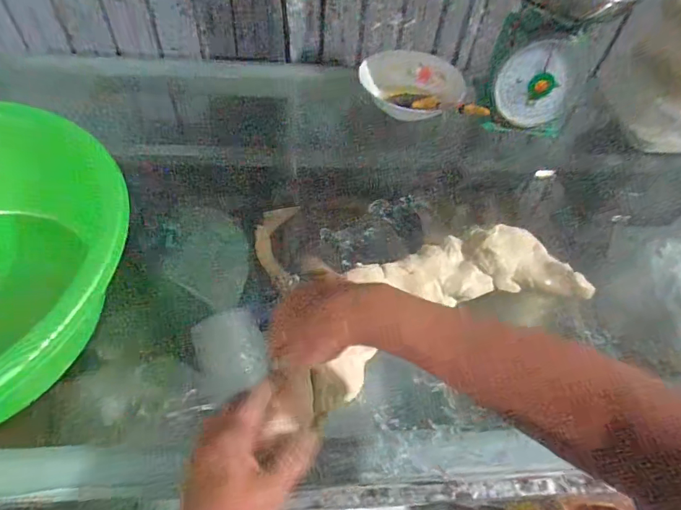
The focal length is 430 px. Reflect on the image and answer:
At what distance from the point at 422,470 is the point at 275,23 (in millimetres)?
796

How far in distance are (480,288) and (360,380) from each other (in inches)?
6.80

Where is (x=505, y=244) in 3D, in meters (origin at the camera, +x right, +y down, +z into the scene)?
(0.200, -0.013, 0.525)

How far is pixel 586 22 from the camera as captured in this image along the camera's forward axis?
23.92 inches

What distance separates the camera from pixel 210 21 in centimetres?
91.4

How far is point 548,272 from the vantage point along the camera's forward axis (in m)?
0.515

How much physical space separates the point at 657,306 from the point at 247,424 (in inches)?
40.90

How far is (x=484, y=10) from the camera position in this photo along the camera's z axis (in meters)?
0.949

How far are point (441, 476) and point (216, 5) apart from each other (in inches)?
37.20

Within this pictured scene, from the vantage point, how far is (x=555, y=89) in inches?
26.80

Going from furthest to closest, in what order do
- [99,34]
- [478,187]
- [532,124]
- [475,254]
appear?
1. [99,34]
2. [478,187]
3. [532,124]
4. [475,254]

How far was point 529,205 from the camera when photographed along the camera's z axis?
45.54 inches

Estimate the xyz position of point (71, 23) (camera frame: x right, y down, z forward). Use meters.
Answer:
(-0.551, -0.475, 0.887)

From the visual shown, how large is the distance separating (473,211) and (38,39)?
0.947 meters

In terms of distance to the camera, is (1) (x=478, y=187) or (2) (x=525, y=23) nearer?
(2) (x=525, y=23)

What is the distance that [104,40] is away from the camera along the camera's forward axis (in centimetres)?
91.4

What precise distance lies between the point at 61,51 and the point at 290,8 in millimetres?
502

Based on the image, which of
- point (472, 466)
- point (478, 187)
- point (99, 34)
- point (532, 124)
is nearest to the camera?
point (472, 466)

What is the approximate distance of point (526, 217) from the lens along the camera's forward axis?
1163mm

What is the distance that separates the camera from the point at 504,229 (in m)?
0.533

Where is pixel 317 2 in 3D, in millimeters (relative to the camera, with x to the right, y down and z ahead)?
(-49, -528, 907)

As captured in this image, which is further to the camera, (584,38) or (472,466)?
(584,38)

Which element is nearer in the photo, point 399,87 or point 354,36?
point 399,87
